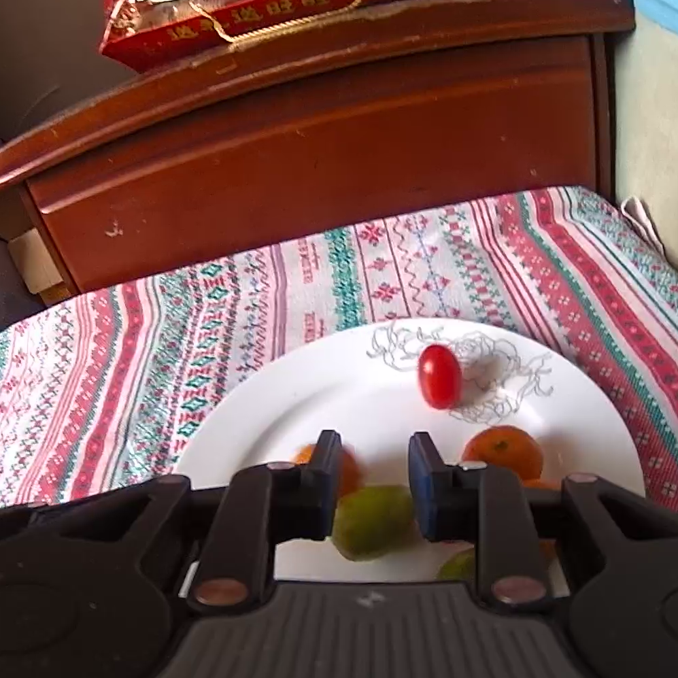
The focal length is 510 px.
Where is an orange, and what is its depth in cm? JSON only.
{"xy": [502, 445], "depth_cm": 18.4}
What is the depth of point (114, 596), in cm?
5.1
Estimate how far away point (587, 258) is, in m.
0.304
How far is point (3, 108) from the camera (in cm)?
60.4
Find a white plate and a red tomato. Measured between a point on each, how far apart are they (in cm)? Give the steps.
White plate: at (351, 383), depth ≈ 25.9 cm
Red tomato: at (438, 368), depth ≈ 22.9 cm
Difference across the image ≈ 4.2 cm
Depth difference = 25.9 − 22.9 = 3.0 cm
Straight-line distance = √(difference across the image² + depth difference²) = √(4.2² + 3.0²) = 5.2 cm
